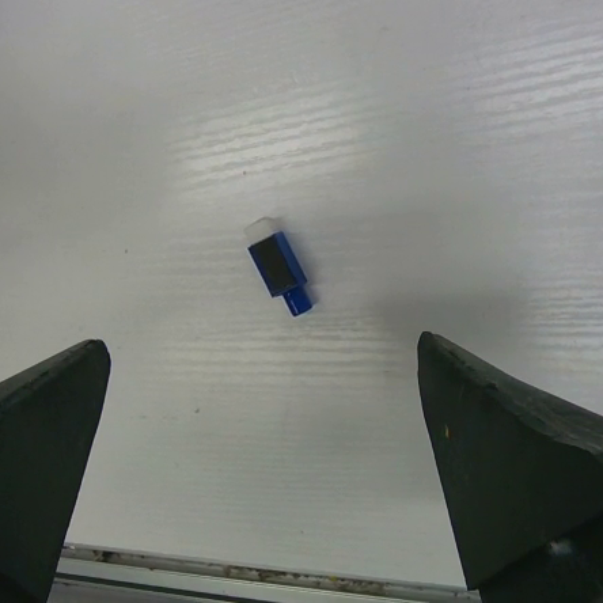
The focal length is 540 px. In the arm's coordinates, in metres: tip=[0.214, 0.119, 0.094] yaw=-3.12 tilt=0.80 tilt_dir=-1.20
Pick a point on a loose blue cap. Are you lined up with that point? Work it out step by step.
Loose blue cap: pixel (281, 266)
Spot straight below the gripper: (328, 305)
Offset right in the picture ≈ -0.016 m
Offset up in the picture ≈ 0.017 m
Picture right, in the arm's axes = (cos(yaw), sin(yaw)) = (cos(-3.12), sin(-3.12)) = (-1.000, -0.022)
Picture up, in the arm's axes = (-sin(yaw), cos(yaw)) = (0.022, -1.000)
Move = offset right × picture right + offset up × picture up = -0.016 × (-1.000, -0.022) + 0.017 × (0.022, -1.000) = (0.016, -0.017) m
Goal = tip + move = (0.214, 0.119) + (0.016, -0.017) = (0.230, 0.102) m
Distance to move = √(0.016² + (-0.017)²) = 0.023 m
Lined up (within 0.02 m)? 0.023 ≥ 0.02, so no
